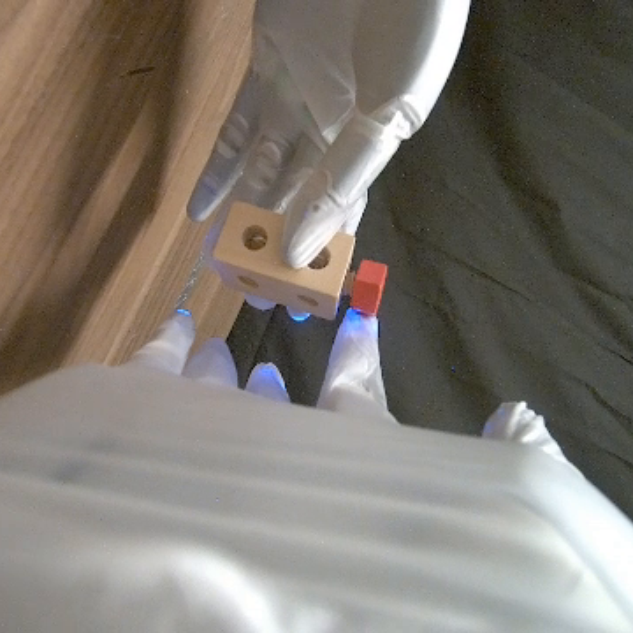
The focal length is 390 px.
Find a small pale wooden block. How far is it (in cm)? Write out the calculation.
Position in the image: (306, 289)
Edges: (218, 240), (344, 279)
Apparent size = √((344 - 218)² + (279 - 240)²) = 132 px
Real size ≈ 6.3 cm
Depth = focal length · real size / apparent size = 390 · 6.3 / 132 = 18.6 cm
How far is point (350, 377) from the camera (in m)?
0.13
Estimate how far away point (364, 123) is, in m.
0.16
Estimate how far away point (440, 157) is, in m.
0.72
